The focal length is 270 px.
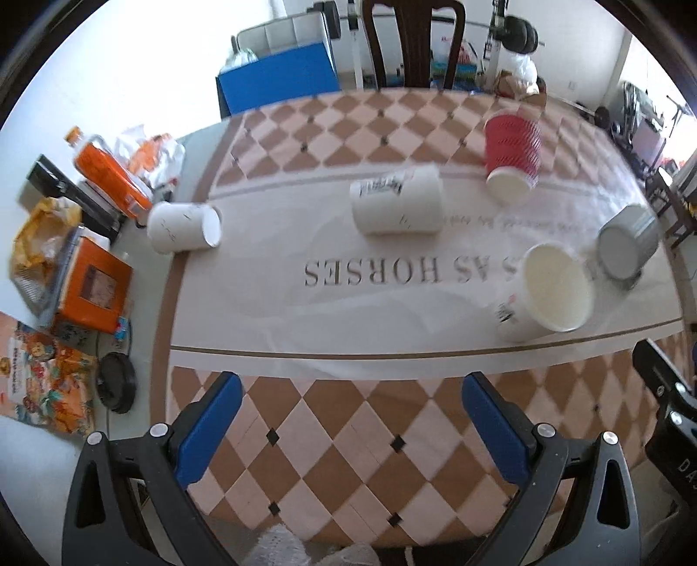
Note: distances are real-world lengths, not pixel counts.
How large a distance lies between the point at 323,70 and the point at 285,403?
1.064m

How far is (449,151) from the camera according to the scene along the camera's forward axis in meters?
0.316

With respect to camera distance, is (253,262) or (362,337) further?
(253,262)

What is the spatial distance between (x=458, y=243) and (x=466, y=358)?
4.76 inches

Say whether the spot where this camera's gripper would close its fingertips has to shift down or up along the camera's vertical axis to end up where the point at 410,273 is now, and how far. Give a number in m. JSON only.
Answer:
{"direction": "up", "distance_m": 0.057}

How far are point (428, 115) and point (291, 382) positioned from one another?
0.431m

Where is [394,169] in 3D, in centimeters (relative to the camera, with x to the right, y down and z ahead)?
(5.7, -16.0, 31.1)

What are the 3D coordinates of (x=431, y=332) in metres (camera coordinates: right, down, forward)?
(0.075, 0.035, 0.239)

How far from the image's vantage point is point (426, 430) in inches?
8.22

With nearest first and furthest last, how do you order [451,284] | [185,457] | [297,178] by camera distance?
[185,457]
[451,284]
[297,178]

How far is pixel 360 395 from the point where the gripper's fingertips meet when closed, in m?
0.111

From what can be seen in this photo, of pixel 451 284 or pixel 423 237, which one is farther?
pixel 423 237

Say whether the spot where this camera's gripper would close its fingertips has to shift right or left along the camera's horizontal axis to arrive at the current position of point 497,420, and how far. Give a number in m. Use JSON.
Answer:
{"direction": "right", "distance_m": 0.052}

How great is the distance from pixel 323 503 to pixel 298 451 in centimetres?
5.9

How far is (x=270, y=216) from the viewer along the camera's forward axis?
1.012 feet

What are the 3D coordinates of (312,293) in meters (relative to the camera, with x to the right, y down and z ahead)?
(-0.037, -0.002, 0.266)

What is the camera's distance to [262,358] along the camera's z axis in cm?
25.0

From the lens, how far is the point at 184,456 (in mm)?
61

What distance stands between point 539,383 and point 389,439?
158 mm

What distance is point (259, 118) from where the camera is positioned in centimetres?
40.1

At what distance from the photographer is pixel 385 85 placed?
0.863 m

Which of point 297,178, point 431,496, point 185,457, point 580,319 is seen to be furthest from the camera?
point 297,178

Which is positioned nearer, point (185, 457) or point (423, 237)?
point (185, 457)

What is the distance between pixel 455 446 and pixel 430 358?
0.285ft

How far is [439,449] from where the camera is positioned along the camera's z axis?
201 mm

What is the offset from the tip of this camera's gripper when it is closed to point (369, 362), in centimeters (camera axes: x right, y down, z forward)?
(1.8, 2.6, 10.6)

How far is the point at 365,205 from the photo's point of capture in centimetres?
23.8
